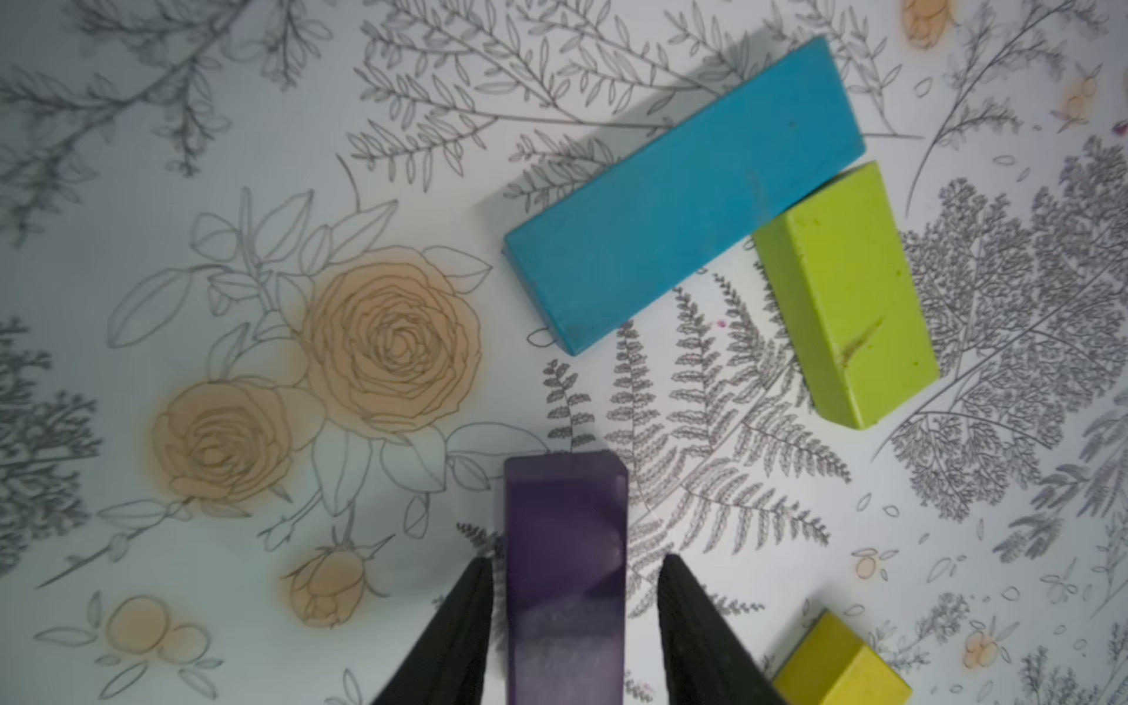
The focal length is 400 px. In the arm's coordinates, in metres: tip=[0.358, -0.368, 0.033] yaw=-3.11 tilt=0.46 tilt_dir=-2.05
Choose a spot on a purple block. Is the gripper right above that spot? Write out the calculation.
Purple block: at (566, 490)
Spot straight below the gripper: (569, 574)
Error right in the picture ≈ -0.002 m
Error up in the picture ≈ 0.022 m
Picture right, in the arm's axes = (cos(yaw), sin(yaw)) = (cos(-3.11), sin(-3.11)) = (-1.000, -0.032)
Picture up, in the arm's axes = (-sin(yaw), cos(yaw)) = (0.032, -1.000)
Move = error right × picture right + error up × picture up = -0.002 × (-1.000, -0.032) + 0.022 × (0.032, -1.000) = (0.003, -0.022) m
Target = tip + move = (0.358, -0.368) + (0.003, -0.022) = (0.361, -0.390) m
Length of the move = √(0.003² + (-0.022)²) = 0.022 m
Lined up (within 0.02 m)? 0.022 ≥ 0.02, so no
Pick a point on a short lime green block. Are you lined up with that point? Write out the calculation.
Short lime green block: at (832, 255)
Spot straight below the gripper: (569, 574)
Error right in the picture ≈ 0.066 m
Error up in the picture ≈ 0.072 m
Picture right, in the arm's axes = (cos(yaw), sin(yaw)) = (cos(-3.11), sin(-3.11)) = (-1.000, -0.032)
Picture up, in the arm's axes = (-sin(yaw), cos(yaw)) = (0.032, -1.000)
Move = error right × picture right + error up × picture up = 0.066 × (-1.000, -0.032) + 0.072 × (0.032, -1.000) = (-0.064, -0.074) m
Target = tip + move = (0.358, -0.368) + (-0.064, -0.074) = (0.294, -0.442) m
Length of the move = √((-0.064)² + (-0.074)²) = 0.098 m
Lined up (within 0.02 m)? 0.098 ≥ 0.02, so no
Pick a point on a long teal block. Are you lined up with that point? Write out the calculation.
Long teal block: at (671, 207)
Spot straight below the gripper: (569, 574)
Error right in the picture ≈ 0.023 m
Error up in the picture ≈ 0.081 m
Picture right, in the arm's axes = (cos(yaw), sin(yaw)) = (cos(-3.11), sin(-3.11)) = (-1.000, -0.032)
Picture up, in the arm's axes = (-sin(yaw), cos(yaw)) = (0.032, -1.000)
Move = error right × picture right + error up × picture up = 0.023 × (-1.000, -0.032) + 0.081 × (0.032, -1.000) = (-0.020, -0.082) m
Target = tip + move = (0.358, -0.368) + (-0.020, -0.082) = (0.338, -0.450) m
Length of the move = √((-0.020)² + (-0.082)²) = 0.084 m
Lined up (within 0.02 m)? 0.084 ≥ 0.02, so no
